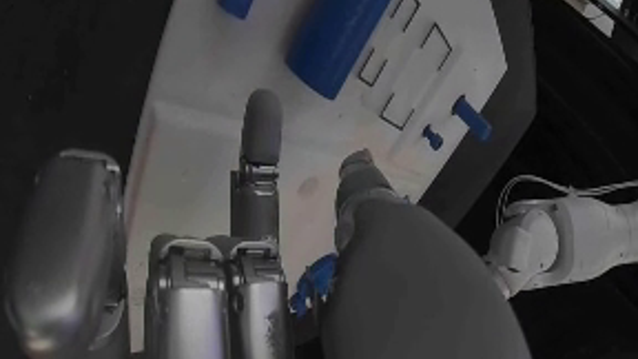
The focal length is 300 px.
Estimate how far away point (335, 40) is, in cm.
13.1
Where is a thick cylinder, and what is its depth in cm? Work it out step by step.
Location: (348, 14)
Endpoints: (310, 4), (368, 36)
Size in pixels = √((368 - 310)² + (36 - 4)²) = 66 px
Actual size ≈ 3.0 cm
Depth = focal length × actual size / size in pixels = 300 × 3.0 / 66 = 13.6 cm
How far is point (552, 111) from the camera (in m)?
0.98
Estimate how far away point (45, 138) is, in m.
0.11
